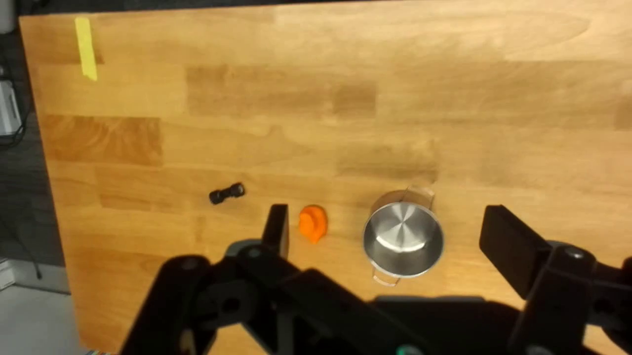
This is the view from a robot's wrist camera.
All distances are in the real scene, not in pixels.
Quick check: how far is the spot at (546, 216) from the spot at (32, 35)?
790 millimeters
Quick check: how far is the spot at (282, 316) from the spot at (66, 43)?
643 millimeters
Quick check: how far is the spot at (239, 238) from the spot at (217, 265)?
459 millimeters
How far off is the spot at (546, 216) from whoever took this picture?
448 millimeters
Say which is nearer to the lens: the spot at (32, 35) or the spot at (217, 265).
the spot at (217, 265)
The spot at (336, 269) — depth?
536 millimeters
